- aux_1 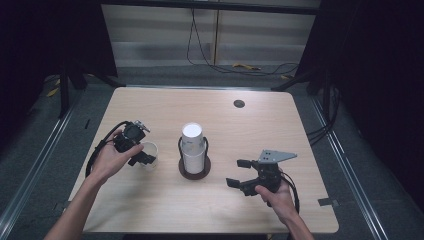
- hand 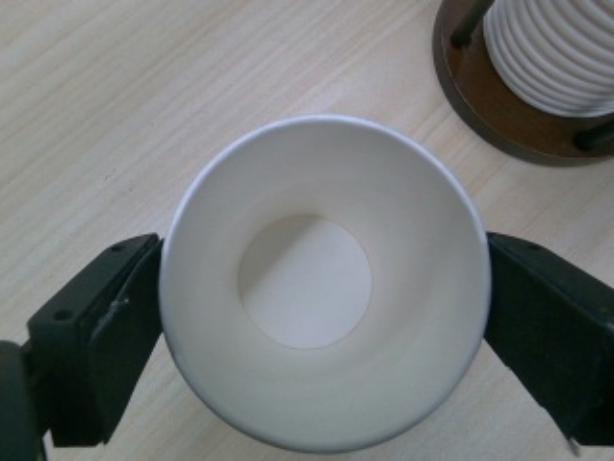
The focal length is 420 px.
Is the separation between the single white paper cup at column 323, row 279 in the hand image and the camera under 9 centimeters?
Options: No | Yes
No
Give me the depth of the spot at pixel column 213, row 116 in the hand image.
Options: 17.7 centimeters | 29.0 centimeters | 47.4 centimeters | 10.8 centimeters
17.7 centimeters
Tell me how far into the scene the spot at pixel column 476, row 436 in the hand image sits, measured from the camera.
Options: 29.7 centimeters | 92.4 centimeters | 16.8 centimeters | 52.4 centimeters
16.8 centimeters
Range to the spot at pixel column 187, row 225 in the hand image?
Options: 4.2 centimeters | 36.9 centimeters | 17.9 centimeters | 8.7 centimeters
8.7 centimeters
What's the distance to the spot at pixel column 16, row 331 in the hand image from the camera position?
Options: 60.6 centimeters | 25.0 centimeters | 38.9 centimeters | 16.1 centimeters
16.1 centimeters
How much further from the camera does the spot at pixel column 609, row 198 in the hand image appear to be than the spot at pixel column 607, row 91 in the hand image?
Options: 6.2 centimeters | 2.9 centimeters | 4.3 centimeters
2.9 centimeters
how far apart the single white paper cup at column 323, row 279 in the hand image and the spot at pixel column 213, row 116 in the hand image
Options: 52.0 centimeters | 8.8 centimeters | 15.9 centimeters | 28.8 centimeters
8.8 centimeters
